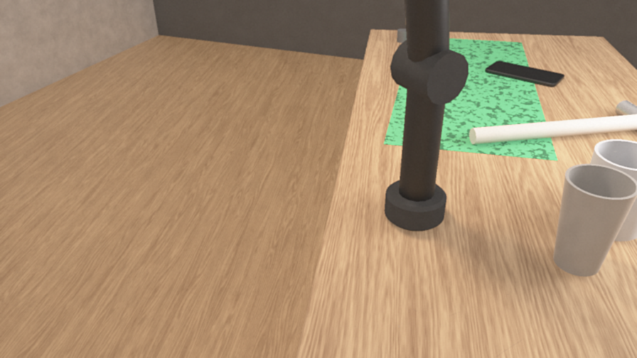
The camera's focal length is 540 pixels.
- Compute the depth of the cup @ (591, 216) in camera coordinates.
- Somewhere near 0.522 m.
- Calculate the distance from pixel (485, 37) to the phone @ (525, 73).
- About 0.270 m apart.
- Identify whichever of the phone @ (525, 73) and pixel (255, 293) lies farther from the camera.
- Probably pixel (255, 293).
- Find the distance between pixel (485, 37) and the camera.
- It's roughly 1.289 m from the lens.
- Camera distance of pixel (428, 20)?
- Somewhere near 0.513 m.
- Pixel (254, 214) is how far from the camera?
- That's 2.067 m.
